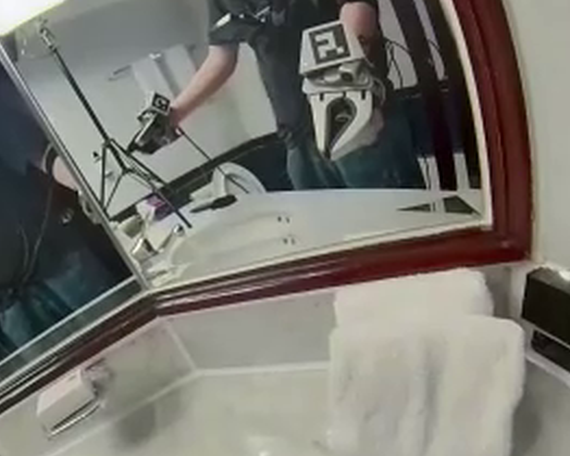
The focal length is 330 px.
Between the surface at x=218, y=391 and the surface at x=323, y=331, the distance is 150 mm.
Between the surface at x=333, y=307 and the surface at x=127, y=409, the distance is 309 mm.
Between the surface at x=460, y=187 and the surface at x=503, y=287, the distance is 90 mm.
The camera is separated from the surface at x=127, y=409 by 360 mm.
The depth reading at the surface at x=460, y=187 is 277 mm.
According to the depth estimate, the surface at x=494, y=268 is 264 mm from the camera.
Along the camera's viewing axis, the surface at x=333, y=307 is 313 mm out.
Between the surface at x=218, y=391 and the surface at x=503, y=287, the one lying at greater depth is the surface at x=218, y=391.
